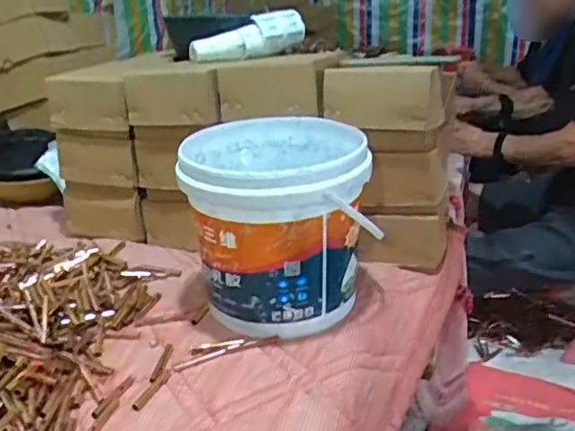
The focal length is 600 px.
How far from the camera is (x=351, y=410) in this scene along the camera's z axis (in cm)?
56.8

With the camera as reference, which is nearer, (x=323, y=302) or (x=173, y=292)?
(x=323, y=302)

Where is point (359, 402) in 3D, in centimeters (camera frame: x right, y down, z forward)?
(7.0, 18.0, 58.3)

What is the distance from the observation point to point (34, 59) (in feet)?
3.576

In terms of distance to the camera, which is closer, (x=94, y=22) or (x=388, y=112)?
(x=388, y=112)

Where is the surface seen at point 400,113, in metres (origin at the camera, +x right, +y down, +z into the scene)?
(0.134, -0.121, 0.716)

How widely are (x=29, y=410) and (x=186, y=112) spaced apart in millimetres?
397

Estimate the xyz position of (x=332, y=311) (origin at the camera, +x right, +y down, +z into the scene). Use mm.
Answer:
(50, 105, 663)

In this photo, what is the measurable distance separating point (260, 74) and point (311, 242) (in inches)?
9.43

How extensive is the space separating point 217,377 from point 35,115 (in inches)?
31.16

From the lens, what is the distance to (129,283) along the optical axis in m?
0.769

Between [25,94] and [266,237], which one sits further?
[25,94]

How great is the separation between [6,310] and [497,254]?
0.955 meters

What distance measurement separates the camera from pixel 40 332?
0.639 metres

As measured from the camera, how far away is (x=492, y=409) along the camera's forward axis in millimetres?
1254

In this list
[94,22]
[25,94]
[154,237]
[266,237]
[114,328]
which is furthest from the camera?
[94,22]

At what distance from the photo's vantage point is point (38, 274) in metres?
0.755

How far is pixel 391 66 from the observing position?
0.762 metres

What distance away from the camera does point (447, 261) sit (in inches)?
32.37

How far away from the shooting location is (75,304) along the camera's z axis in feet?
2.262

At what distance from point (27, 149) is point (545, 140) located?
1009mm

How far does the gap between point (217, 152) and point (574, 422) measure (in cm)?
95.3

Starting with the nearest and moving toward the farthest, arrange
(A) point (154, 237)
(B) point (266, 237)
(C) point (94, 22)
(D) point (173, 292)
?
(B) point (266, 237), (D) point (173, 292), (A) point (154, 237), (C) point (94, 22)
